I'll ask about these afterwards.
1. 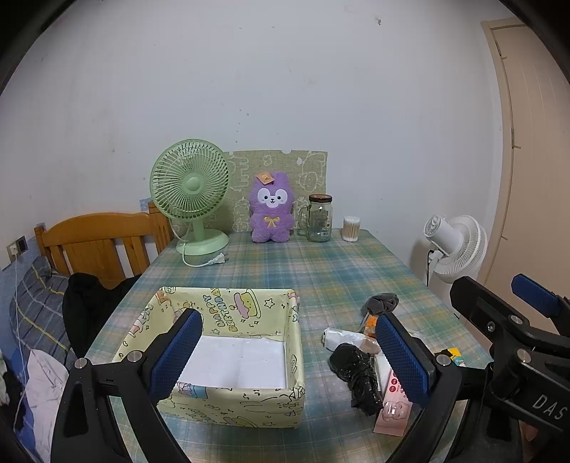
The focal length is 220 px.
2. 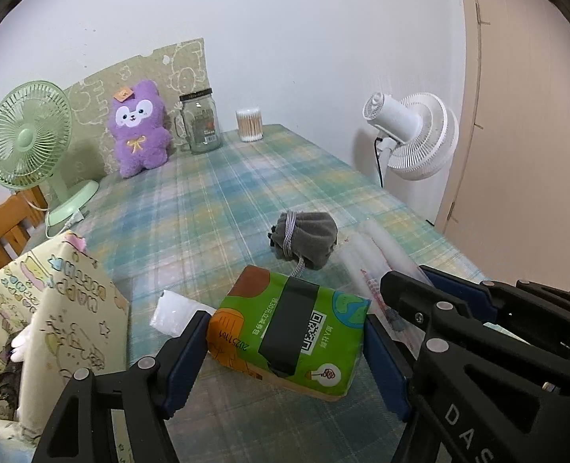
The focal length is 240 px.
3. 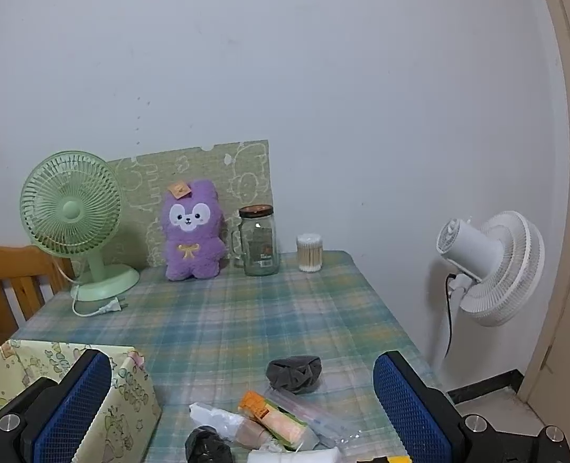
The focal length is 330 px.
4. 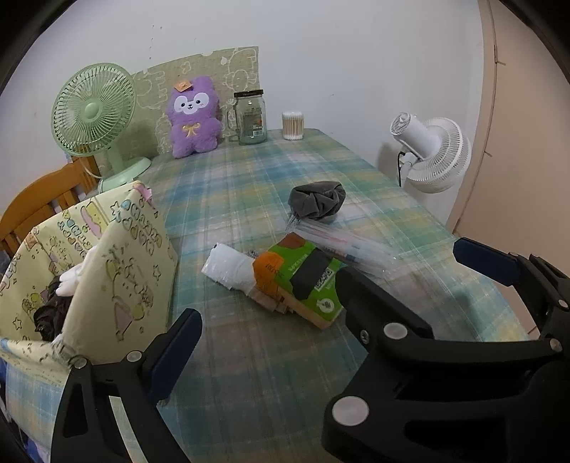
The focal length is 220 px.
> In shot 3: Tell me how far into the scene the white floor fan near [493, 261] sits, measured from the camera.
~0.644 m
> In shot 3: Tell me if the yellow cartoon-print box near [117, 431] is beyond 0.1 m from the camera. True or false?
true
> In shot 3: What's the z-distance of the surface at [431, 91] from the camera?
~0.736 m
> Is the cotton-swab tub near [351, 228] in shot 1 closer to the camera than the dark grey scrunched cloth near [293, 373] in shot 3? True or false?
false
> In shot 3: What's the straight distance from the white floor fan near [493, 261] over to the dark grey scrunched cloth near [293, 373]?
~0.584 m
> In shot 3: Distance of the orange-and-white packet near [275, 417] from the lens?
~0.248 m
